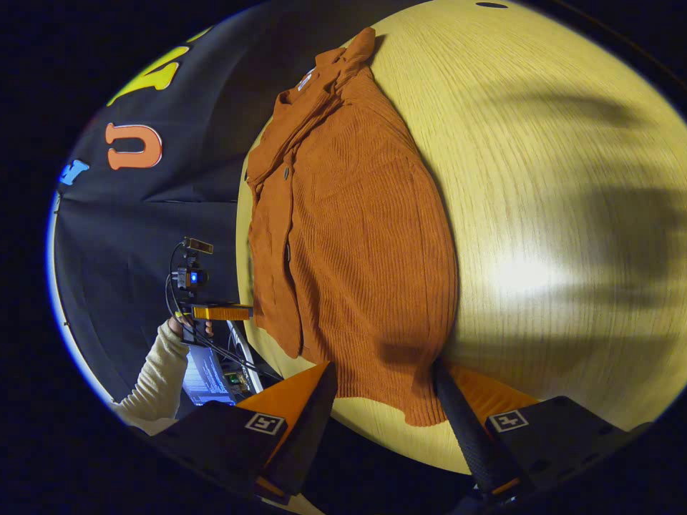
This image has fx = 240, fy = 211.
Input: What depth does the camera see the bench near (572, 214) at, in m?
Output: 0.062 m
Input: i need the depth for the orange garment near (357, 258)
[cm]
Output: 18.2 cm
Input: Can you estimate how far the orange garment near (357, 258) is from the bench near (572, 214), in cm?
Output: 15.1 cm
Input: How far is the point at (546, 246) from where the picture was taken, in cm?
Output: 7.5 cm
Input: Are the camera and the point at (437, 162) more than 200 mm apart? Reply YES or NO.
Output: NO
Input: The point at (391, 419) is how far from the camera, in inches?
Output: 6.3 in
